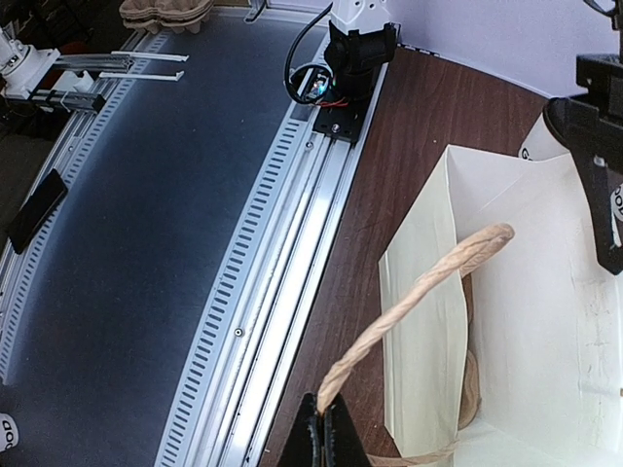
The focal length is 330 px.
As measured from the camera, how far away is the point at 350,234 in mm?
426

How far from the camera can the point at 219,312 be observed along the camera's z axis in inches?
15.61

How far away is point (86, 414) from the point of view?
0.35 meters

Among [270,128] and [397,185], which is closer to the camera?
[397,185]

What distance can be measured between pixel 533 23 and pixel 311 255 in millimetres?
558

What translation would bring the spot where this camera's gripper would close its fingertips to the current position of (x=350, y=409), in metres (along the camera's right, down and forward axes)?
(0.040, 0.159, 0.264)

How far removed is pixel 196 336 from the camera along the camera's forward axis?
0.39 m

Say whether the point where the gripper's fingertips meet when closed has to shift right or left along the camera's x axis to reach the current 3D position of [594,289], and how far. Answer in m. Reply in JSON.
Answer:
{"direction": "right", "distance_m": 0.171}

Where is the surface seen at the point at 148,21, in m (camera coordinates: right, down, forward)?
(-0.350, -0.437, 0.533)

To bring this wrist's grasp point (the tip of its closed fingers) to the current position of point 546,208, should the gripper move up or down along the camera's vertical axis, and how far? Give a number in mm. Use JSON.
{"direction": "up", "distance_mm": 70}

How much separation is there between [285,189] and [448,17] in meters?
0.44

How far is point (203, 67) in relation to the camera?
533 mm

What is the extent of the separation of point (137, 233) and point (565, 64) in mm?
810

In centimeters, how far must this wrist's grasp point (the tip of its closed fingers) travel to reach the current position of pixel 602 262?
15.9

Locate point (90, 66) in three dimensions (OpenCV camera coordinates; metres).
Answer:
(-0.500, -0.363, 0.549)

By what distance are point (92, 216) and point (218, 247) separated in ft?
0.77

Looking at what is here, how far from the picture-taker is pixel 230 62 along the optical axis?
0.53 meters

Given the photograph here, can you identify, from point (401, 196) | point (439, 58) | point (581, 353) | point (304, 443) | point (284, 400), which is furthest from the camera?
point (439, 58)

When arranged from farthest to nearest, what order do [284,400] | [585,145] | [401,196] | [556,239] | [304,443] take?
[401,196] > [284,400] > [556,239] > [585,145] > [304,443]

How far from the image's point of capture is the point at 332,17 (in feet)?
1.17

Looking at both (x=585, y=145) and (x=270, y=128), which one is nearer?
(x=585, y=145)

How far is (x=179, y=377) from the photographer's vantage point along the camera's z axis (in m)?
0.37

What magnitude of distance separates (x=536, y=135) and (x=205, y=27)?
64.5cm

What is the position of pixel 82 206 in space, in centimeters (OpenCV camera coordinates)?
(-38.8, -4.0, 45.3)

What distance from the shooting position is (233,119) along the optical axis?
490 mm

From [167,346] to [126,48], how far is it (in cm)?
63.6

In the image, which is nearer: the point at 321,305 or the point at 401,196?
the point at 321,305
